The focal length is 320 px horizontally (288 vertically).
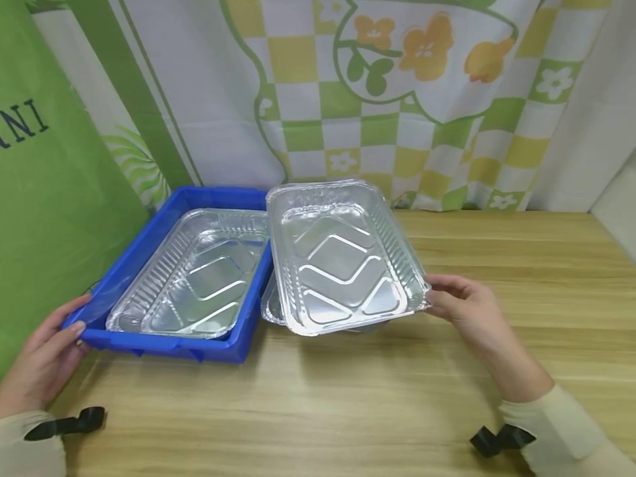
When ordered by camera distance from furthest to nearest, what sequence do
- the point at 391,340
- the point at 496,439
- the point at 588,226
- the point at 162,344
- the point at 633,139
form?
the point at 588,226 > the point at 633,139 > the point at 391,340 > the point at 162,344 > the point at 496,439

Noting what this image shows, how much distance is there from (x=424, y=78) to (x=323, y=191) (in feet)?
0.903

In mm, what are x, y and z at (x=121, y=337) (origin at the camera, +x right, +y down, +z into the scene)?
(-262, 147, 457)

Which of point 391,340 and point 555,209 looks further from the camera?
point 555,209

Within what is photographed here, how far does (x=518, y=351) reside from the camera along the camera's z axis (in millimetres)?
343

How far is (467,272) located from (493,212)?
21.5 centimetres

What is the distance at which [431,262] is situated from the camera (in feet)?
1.993

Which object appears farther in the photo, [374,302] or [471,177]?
[471,177]

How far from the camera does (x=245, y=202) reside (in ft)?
2.267

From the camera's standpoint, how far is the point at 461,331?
0.379m

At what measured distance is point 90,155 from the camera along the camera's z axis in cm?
58.0

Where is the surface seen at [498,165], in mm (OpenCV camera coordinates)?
(390, -174, 658)

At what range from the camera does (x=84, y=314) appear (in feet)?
1.615

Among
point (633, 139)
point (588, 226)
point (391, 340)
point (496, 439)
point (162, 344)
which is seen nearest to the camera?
point (496, 439)

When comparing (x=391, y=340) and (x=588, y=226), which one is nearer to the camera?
(x=391, y=340)

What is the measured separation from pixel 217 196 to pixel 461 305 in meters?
0.536

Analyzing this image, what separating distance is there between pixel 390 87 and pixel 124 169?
58.7 centimetres

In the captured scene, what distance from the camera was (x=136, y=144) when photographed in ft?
2.297

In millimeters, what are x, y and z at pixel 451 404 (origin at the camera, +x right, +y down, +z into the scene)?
(184, 253, 425)

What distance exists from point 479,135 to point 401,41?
0.253 meters

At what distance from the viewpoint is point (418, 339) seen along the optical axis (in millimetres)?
504

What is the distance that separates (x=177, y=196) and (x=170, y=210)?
4.1cm

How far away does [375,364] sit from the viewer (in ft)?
1.579
